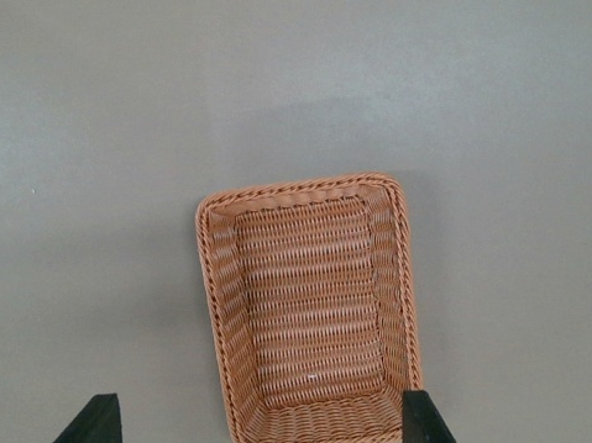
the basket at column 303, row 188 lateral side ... right
